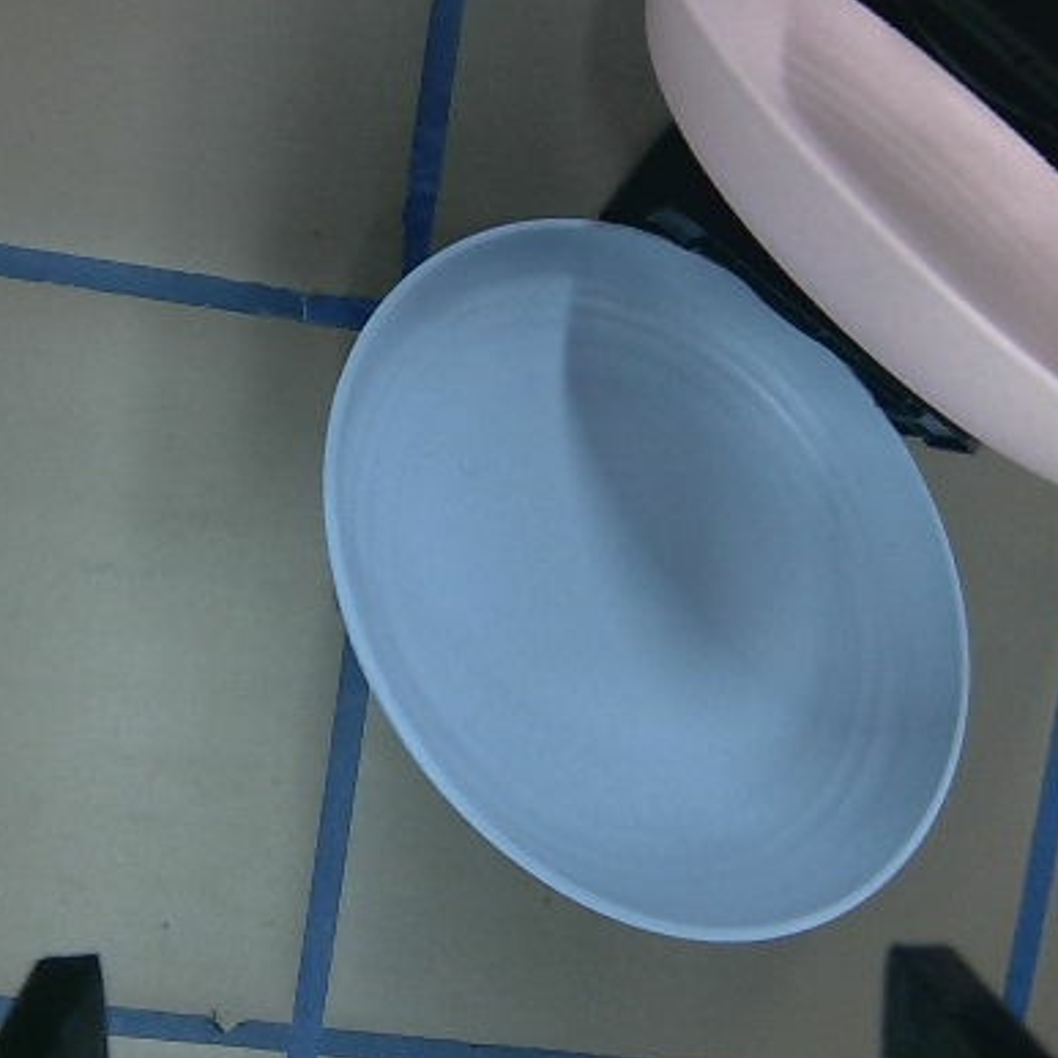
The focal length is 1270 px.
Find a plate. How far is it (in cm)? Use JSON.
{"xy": [649, 600], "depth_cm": 37.1}
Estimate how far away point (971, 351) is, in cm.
24.2
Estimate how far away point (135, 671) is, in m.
0.404
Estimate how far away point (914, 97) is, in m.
0.373
